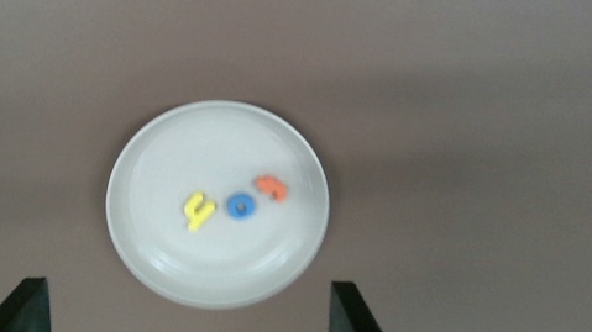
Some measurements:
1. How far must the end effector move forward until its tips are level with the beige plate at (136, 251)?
272 millimetres
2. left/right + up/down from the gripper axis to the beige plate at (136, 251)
left: 69 millimetres; down: 96 millimetres
